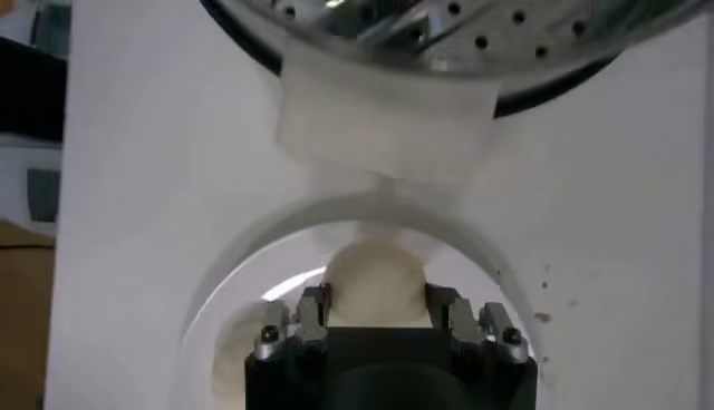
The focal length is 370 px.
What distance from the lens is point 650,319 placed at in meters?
0.34

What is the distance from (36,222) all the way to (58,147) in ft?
0.60

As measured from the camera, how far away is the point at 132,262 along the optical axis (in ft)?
1.08

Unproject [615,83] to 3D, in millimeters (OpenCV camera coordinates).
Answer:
(242, -121, 350)

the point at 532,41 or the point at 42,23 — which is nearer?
the point at 532,41

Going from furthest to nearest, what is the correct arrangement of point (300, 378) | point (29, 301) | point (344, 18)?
point (29, 301)
point (344, 18)
point (300, 378)

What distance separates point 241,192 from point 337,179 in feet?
0.29

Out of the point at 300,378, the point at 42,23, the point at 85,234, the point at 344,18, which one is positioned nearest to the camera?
the point at 300,378

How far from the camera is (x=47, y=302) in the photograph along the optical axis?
3.629ft

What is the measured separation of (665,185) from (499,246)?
0.17 m

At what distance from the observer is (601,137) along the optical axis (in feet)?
1.14

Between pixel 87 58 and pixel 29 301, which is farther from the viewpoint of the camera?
pixel 29 301

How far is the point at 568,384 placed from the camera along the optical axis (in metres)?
0.34

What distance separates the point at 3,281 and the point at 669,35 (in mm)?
1612

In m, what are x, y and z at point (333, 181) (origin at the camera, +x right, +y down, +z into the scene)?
(-0.026, -0.026, 0.341)

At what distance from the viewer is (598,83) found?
34.9 centimetres

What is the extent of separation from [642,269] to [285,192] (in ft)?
1.12

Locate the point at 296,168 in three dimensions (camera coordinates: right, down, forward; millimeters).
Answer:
(-60, -37, 340)

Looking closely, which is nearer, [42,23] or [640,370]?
[640,370]

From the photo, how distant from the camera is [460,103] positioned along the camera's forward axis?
14.1cm

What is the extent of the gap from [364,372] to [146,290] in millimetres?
278

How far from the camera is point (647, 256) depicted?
34.5 centimetres

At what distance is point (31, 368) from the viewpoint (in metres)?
1.11
